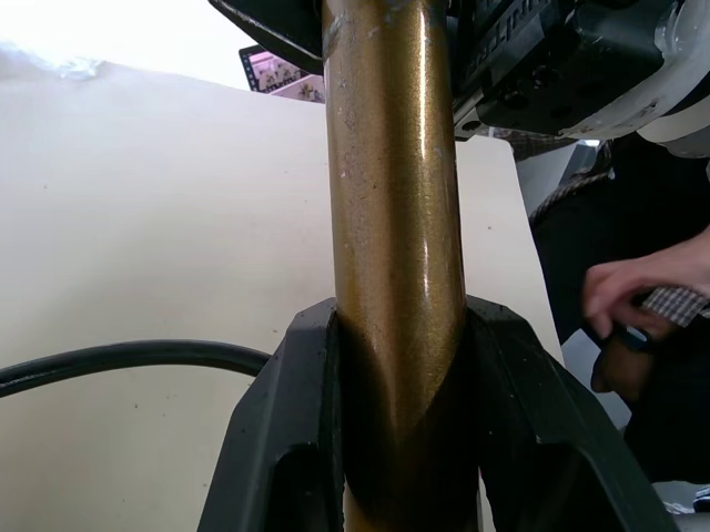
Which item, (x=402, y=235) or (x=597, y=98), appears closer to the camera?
(x=402, y=235)

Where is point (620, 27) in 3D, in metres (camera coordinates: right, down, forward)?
(0.059, -0.052, 0.095)

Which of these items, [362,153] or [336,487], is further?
[362,153]

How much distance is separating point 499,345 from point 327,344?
0.093 ft

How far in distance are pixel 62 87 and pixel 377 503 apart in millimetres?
579

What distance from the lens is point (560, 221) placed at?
85.4 cm

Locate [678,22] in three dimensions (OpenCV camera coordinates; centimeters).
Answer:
(7.6, -5.6, 10.0)

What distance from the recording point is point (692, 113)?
145 mm

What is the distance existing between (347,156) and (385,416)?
48mm

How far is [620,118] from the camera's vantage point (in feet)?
0.404

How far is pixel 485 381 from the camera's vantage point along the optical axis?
0.071 metres

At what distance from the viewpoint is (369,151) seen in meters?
0.082

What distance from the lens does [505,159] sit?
0.518 m

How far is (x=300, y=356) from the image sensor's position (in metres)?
0.070

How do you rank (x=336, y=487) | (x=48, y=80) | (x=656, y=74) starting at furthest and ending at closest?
1. (x=48, y=80)
2. (x=656, y=74)
3. (x=336, y=487)

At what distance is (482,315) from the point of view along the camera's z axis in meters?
0.080

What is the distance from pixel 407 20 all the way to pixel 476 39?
4.3 cm

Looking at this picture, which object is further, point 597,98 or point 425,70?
point 597,98

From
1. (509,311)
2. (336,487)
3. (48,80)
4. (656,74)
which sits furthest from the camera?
(48,80)

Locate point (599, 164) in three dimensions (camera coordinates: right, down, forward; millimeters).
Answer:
(488, -199, 859)

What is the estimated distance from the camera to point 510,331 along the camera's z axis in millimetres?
74

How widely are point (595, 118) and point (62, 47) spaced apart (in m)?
0.618
